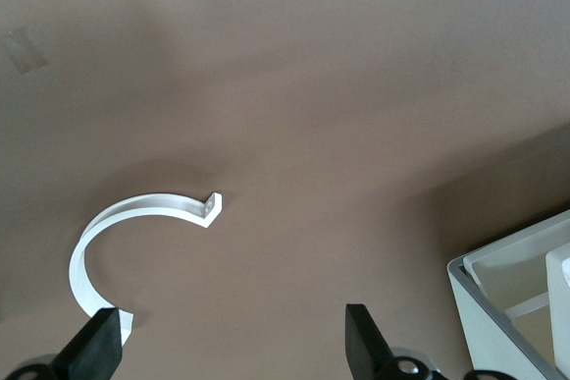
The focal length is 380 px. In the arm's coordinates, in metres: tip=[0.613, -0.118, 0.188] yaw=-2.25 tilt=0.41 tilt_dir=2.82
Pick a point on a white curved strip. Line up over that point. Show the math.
White curved strip: at (184, 208)
Spot straight below the gripper: (212, 139)
Gap right in the image ≈ -0.030 m
Gap up in the image ≈ -0.062 m
Image right, in the arm's axes = (cos(yaw), sin(yaw)) = (cos(-2.25), sin(-2.25)) = (-0.628, -0.778)
Image up, in the arm's axes = (-sin(yaw), cos(yaw)) = (0.778, -0.628)
Move = gap right * image right + gap up * image up = -0.030 * (-0.628, -0.778) + (-0.062) * (0.778, -0.628) = (-0.029, 0.062) m
New position = tip + move = (0.613, -0.118) + (-0.029, 0.062) = (0.584, -0.056) m
Distance to move = sqrt((-0.029)^2 + 0.062^2) = 0.068 m
Already lined up (within 0.02 m)? 0.068 >= 0.02, so no
